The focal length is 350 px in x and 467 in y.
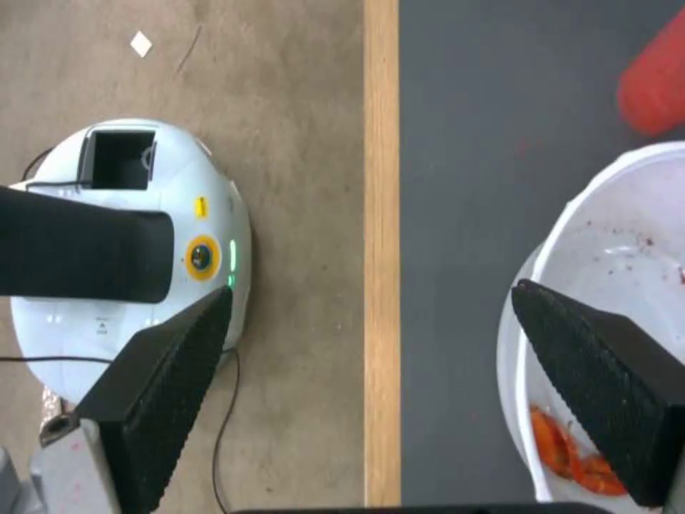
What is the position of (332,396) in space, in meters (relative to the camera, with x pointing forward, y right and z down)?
(1.099, -0.037, 0.332)

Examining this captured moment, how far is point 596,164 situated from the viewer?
317 millimetres

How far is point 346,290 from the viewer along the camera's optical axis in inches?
44.06

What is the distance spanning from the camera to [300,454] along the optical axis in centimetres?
108.7

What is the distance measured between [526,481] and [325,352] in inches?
33.32

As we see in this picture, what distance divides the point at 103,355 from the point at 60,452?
3.067 ft

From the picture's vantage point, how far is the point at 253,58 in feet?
3.817

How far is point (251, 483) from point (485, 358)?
0.993 metres

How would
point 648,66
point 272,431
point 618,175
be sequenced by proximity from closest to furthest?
1. point 618,175
2. point 648,66
3. point 272,431

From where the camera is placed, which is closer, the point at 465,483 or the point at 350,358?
the point at 465,483

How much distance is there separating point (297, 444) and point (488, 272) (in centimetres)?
93.3

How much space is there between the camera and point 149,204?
856 millimetres

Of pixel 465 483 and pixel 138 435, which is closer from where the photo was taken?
pixel 138 435

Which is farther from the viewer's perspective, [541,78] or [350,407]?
[350,407]

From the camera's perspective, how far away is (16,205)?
62.1 centimetres

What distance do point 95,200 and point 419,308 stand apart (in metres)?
0.887

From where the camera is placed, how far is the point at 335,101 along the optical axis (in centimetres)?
115.6

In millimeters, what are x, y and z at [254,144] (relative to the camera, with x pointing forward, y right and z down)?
(1144, -296, -280)

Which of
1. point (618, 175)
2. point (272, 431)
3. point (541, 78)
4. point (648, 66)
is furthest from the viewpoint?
point (272, 431)

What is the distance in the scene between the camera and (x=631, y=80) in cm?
29.8

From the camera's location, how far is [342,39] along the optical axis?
1167 millimetres

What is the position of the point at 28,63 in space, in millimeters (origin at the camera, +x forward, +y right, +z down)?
(1194, -1096, -507)

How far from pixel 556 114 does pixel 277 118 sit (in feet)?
3.155
